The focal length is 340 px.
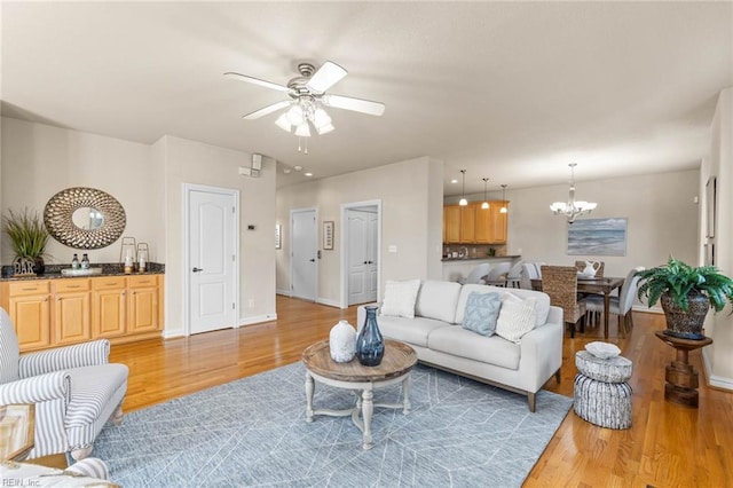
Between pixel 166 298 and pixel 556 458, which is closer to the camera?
pixel 556 458

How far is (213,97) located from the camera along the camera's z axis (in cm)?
319

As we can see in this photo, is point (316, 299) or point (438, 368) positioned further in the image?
point (316, 299)

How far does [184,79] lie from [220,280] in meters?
2.87

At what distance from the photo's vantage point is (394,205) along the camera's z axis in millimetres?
5672

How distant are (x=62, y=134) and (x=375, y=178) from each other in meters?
4.33

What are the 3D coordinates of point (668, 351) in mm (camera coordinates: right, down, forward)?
(3555, 1262, 3975)

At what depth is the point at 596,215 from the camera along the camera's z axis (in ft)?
22.7

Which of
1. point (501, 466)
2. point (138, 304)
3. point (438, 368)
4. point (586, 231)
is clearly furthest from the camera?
point (586, 231)

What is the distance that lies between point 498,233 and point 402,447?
6.92 metres

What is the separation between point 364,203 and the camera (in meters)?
6.14

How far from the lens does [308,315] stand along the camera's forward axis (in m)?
5.89

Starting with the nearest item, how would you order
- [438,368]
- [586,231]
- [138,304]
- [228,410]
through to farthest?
[228,410] → [438,368] → [138,304] → [586,231]

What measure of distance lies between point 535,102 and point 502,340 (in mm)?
2246

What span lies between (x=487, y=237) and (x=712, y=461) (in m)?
6.37

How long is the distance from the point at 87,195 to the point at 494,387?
17.4 ft

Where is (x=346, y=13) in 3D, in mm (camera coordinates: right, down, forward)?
(-118, -1363, 1992)

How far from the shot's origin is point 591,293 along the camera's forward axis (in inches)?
199

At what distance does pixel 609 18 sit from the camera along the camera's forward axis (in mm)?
2014

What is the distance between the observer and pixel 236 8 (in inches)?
77.4

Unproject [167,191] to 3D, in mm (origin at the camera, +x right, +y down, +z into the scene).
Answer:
(-2593, -680, 4402)

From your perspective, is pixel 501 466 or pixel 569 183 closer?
pixel 501 466

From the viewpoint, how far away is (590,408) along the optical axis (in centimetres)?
241
